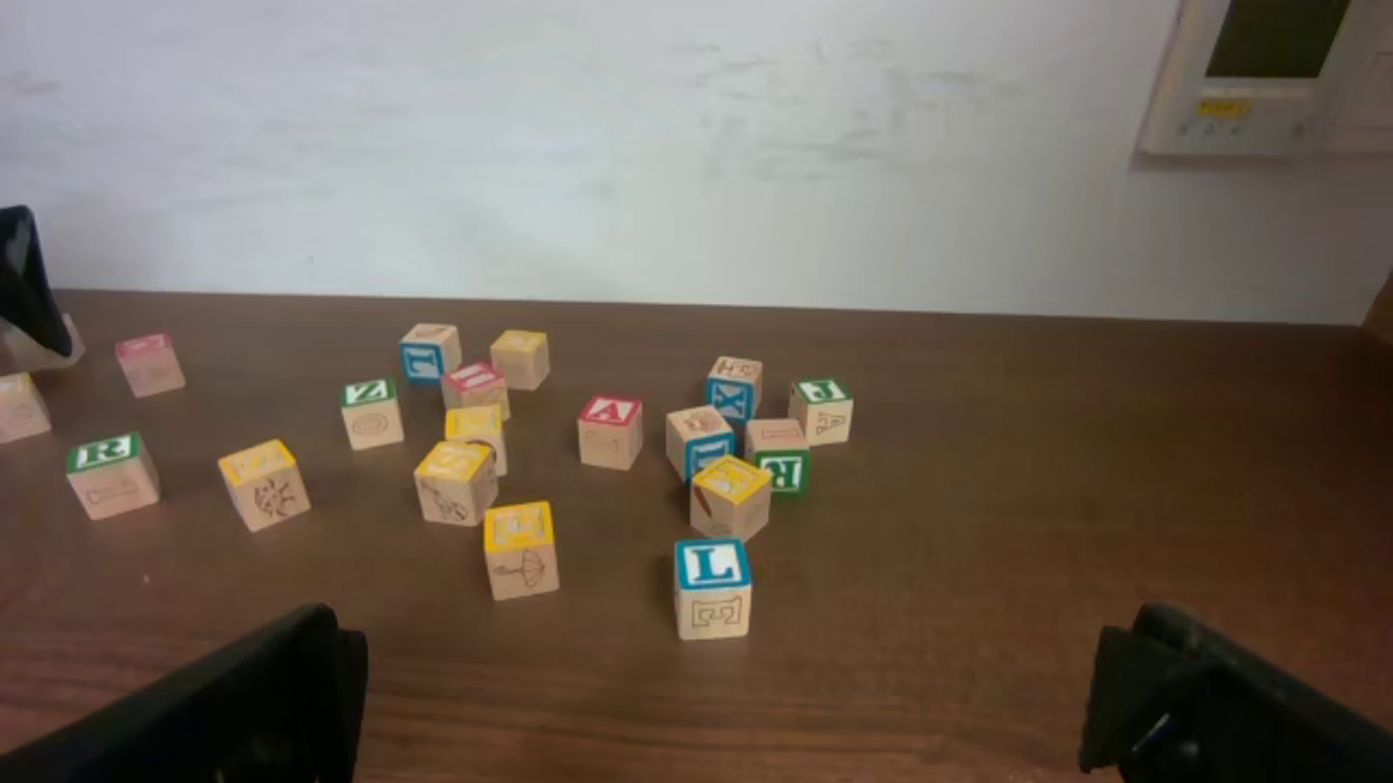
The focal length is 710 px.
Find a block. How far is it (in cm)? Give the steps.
Location: (614, 427)
Edge pixels: (609, 396), (609, 468)
Span in pixels = 468 - 396 = 72 px
Real span ≈ 4.3 cm
Depth = focal length * real span / span in pixels = 710 * 4.3 / 72 = 42.4 cm
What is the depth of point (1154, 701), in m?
0.081
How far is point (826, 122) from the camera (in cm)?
57.0
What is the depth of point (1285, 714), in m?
0.065
